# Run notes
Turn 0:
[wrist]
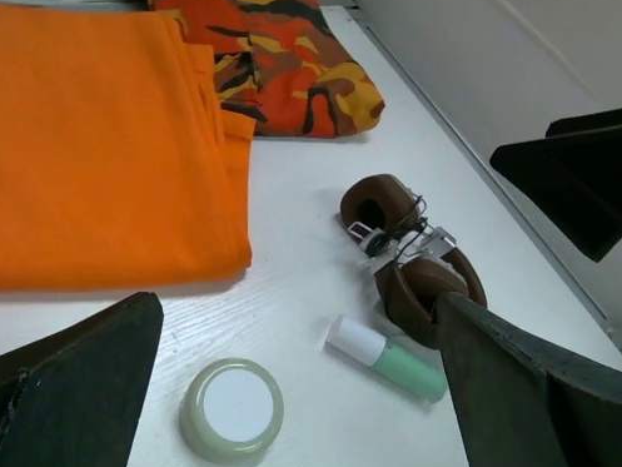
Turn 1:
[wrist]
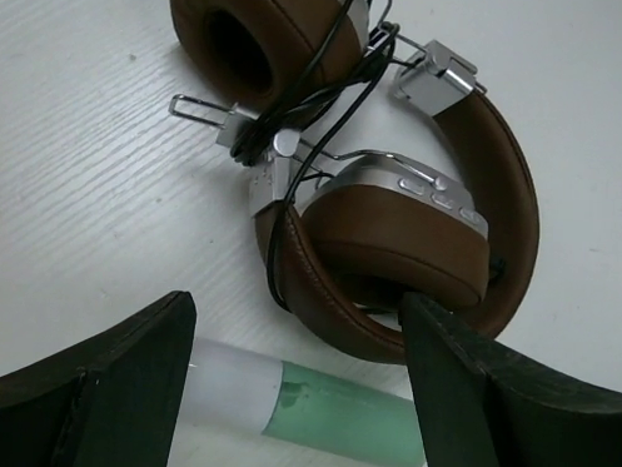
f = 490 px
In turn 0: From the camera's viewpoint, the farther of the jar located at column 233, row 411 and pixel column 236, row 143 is pixel column 236, row 143.
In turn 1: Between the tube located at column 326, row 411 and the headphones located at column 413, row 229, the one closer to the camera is the headphones.
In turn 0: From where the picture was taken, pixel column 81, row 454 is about 9.8 cm away.
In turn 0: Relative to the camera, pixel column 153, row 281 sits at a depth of 39.6 cm.
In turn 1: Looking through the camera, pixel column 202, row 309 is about 21.5 cm away.
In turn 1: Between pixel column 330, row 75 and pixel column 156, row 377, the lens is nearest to pixel column 156, row 377.
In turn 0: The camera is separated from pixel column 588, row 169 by 23.4 cm.
